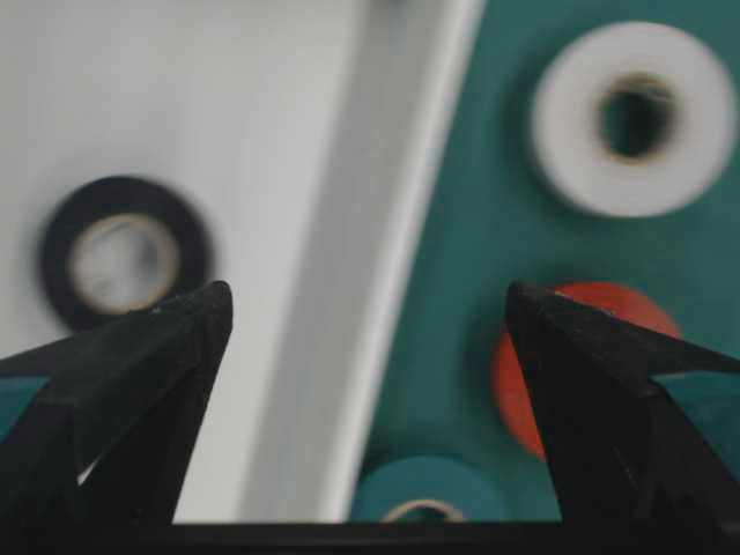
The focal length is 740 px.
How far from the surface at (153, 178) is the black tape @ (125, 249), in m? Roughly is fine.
0.03 metres
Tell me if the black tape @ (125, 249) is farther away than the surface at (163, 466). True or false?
True
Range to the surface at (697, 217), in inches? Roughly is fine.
12 inches
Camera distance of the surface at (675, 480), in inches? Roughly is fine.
4 inches
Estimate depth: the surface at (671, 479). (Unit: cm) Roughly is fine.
9 centimetres
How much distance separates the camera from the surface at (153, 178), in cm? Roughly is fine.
30 centimetres
